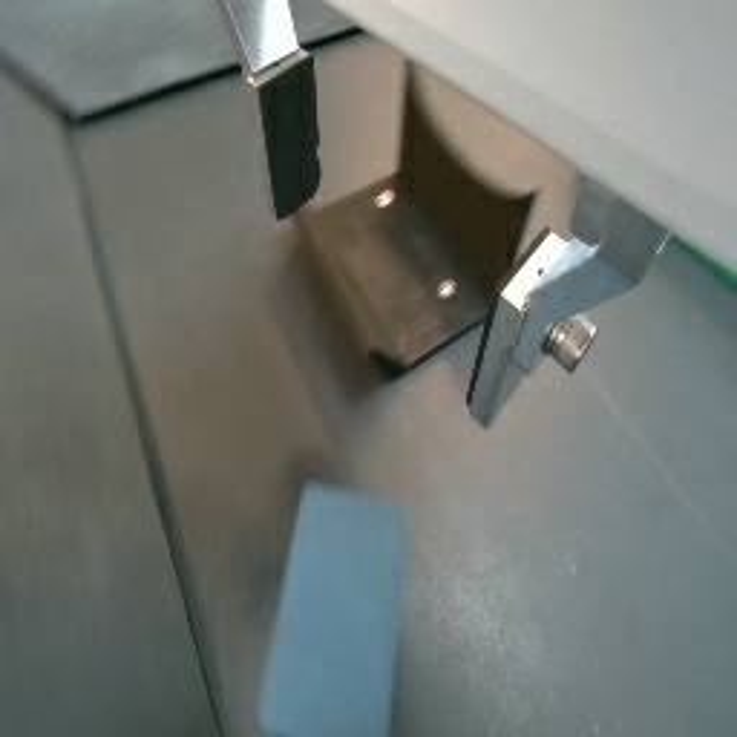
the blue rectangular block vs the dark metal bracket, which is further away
the dark metal bracket
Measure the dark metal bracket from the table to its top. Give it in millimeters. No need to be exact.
58 millimeters
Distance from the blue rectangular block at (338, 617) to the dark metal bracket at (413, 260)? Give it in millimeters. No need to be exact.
220 millimeters
